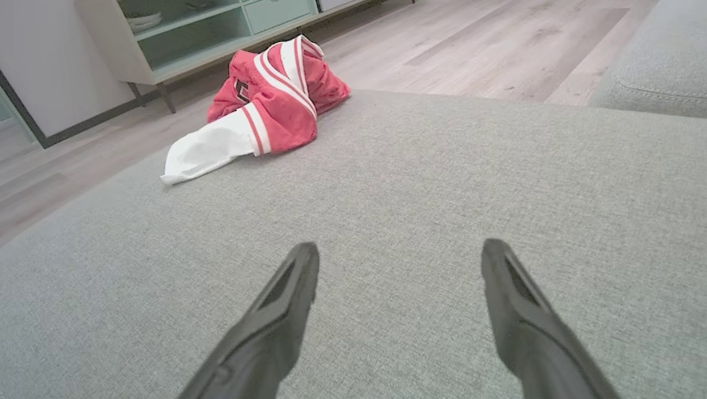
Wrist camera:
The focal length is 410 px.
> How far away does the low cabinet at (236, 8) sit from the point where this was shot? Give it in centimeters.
Approximately 203.2 centimeters.
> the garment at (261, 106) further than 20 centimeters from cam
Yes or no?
Yes.
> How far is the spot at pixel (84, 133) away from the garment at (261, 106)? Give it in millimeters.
Approximately 1947 millimeters.
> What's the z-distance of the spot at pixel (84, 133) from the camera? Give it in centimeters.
Approximately 196.8 centimeters.
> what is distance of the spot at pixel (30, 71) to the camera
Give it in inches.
Approximately 71.4 inches.
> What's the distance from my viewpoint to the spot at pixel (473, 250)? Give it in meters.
Approximately 0.224 meters.
